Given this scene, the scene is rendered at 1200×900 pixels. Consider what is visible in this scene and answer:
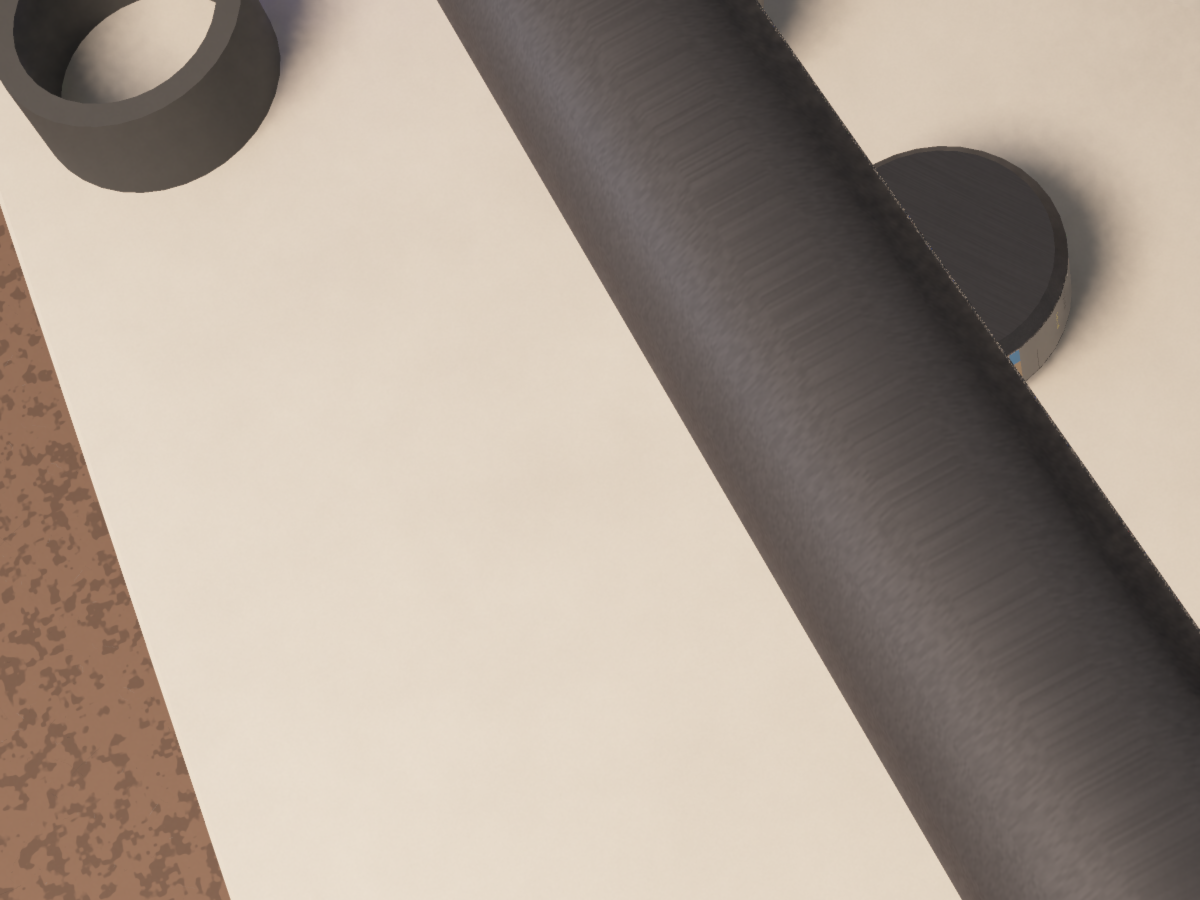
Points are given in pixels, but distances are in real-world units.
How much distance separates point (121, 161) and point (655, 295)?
25.37 inches

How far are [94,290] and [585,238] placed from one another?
0.63m

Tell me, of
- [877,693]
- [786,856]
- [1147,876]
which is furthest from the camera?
[786,856]

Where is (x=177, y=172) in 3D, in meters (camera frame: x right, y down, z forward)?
(-0.153, -0.100, 1.030)

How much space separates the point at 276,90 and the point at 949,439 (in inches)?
28.02

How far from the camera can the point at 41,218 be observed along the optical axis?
1.04 meters

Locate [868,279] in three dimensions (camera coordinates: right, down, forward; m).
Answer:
(0.037, -0.023, 0.387)

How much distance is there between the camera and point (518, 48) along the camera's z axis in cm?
43.9

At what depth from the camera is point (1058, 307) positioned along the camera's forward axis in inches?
36.31

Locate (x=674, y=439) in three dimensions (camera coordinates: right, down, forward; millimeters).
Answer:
(25, -4, 958)

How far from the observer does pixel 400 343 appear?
3.260 feet

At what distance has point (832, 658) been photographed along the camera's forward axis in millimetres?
373

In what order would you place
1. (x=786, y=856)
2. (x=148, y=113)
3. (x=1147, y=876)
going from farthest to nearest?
(x=148, y=113) > (x=786, y=856) > (x=1147, y=876)

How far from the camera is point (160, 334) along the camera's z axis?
101.4 centimetres

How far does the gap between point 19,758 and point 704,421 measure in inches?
56.25

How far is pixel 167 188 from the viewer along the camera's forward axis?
1.04m

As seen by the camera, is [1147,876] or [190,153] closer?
[1147,876]

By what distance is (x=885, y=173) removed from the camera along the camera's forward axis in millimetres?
944

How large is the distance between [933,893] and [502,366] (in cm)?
23.9

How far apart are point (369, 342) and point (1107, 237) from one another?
25.7cm

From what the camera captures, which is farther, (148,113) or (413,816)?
(148,113)

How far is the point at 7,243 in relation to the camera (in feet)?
6.29
